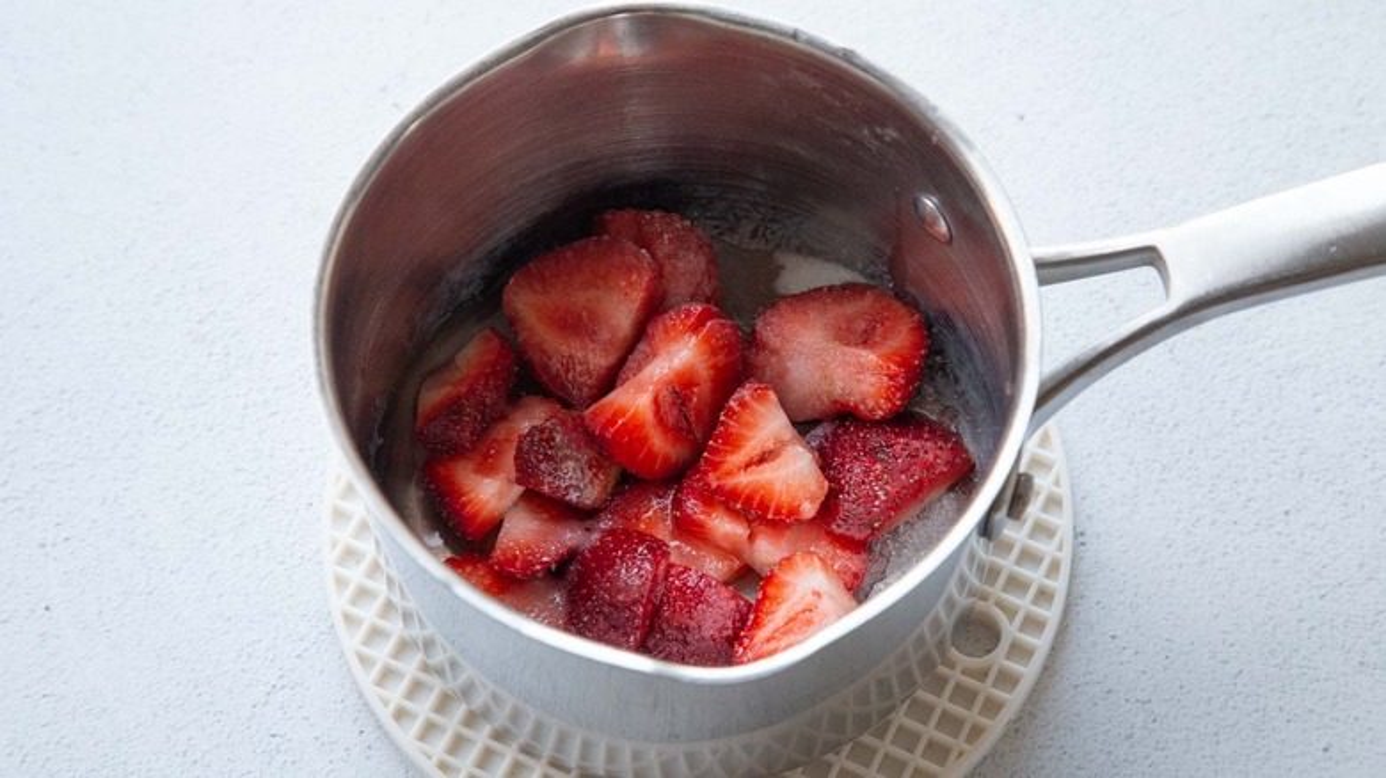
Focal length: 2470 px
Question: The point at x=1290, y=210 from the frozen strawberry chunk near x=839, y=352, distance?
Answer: 11.0 cm.

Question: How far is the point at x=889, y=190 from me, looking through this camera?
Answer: 54.2 cm.

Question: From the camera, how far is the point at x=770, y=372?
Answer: 55.2 cm.

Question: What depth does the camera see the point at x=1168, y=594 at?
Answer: 55.6 cm.

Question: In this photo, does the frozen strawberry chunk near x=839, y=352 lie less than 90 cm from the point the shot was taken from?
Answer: Yep.

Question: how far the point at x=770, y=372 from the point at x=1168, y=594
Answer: 10.3 cm.

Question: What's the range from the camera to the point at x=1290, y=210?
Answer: 48.0 cm.

